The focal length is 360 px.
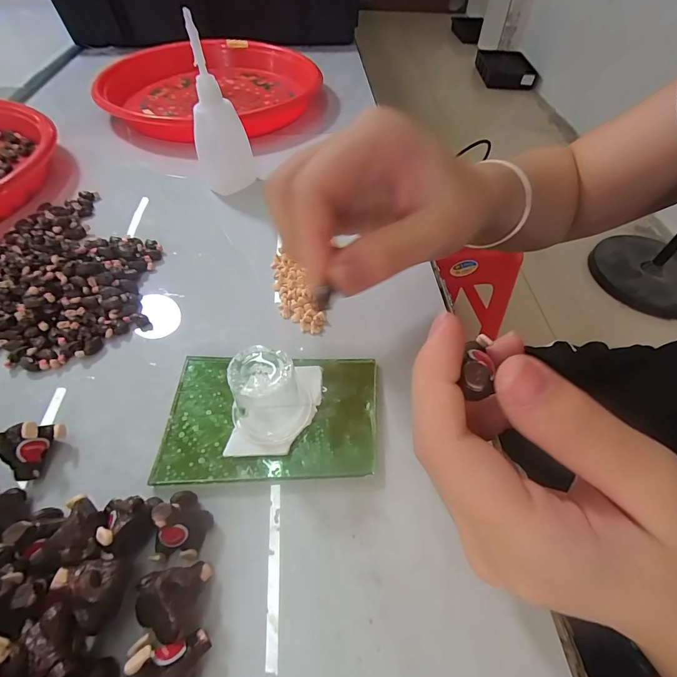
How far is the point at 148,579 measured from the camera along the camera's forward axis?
0.137m

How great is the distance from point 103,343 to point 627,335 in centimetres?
152.7

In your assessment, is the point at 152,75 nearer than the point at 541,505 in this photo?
No

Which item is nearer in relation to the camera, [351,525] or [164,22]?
[351,525]

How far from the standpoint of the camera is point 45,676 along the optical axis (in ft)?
0.377

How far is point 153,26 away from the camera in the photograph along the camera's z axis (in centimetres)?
53.9

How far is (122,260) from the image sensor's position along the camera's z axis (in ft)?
0.826

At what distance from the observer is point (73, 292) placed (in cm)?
22.9

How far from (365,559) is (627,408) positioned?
1.048 ft

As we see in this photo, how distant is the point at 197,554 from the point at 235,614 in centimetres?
2.7

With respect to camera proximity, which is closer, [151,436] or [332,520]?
[332,520]

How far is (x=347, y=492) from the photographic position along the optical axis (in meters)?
0.168

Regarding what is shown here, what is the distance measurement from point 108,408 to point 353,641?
158 millimetres

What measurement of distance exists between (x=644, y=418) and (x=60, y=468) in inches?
17.15

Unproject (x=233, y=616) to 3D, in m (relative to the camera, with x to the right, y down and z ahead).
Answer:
(-0.039, 0.106, 0.142)

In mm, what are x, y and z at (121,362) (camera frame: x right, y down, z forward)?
(-122, 14, 212)

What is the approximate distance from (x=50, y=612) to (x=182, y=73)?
1.831ft

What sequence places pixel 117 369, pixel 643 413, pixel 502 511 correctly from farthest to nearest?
pixel 643 413
pixel 117 369
pixel 502 511

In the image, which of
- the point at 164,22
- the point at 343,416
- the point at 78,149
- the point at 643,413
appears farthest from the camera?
the point at 164,22

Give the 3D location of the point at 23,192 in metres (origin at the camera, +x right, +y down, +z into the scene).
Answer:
(-0.242, -0.112, 0.292)

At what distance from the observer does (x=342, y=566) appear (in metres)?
0.150

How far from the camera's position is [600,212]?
0.281 m

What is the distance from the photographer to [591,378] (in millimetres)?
360
